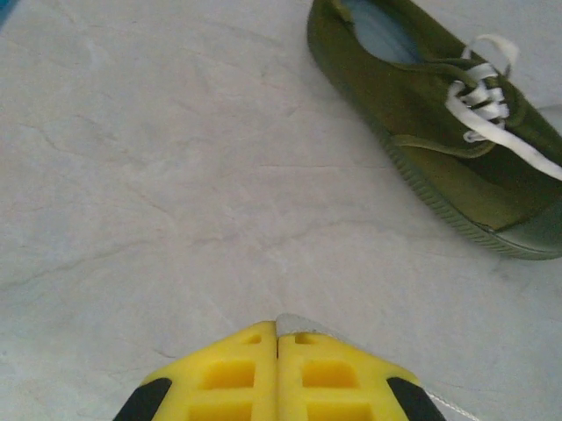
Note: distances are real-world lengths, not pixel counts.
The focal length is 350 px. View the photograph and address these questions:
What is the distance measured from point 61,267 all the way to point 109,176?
75 millimetres

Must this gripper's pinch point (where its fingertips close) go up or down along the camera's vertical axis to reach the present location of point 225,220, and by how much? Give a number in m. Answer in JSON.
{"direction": "up", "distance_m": 0.028}

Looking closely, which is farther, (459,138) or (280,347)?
(459,138)

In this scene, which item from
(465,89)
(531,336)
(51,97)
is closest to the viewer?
(465,89)

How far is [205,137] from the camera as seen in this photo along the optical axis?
0.901 feet

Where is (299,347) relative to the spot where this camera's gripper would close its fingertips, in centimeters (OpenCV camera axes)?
(0.4, -0.5, -1.8)

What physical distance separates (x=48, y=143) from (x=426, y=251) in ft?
1.001

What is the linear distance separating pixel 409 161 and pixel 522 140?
0.255 ft

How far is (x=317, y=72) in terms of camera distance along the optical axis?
0.950 feet

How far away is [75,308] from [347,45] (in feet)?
0.891

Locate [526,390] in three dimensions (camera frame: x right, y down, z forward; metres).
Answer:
(0.174, 0.125, 0.238)

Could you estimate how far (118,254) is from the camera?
0.252 meters

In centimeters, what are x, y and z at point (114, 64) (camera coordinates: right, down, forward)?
(-13.6, -12.4, 28.8)

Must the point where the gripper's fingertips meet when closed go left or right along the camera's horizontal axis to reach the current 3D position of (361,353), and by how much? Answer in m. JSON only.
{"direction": "right", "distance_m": 0.017}

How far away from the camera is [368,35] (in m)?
0.260

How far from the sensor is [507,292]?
0.253 meters

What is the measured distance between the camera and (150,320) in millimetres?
243

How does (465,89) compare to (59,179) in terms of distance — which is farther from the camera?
(59,179)

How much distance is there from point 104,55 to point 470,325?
0.360 m

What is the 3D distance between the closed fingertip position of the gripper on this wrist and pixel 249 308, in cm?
15.8

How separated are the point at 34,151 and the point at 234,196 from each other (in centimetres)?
16.2

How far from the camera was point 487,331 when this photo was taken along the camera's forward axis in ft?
0.807

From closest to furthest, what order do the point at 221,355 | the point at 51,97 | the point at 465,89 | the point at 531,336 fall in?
the point at 221,355
the point at 465,89
the point at 531,336
the point at 51,97

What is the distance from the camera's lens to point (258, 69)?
0.289 m

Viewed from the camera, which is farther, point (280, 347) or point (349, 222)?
point (349, 222)

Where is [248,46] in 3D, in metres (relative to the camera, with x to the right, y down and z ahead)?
(-0.024, -0.142, 0.294)

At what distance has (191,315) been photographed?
0.244 meters
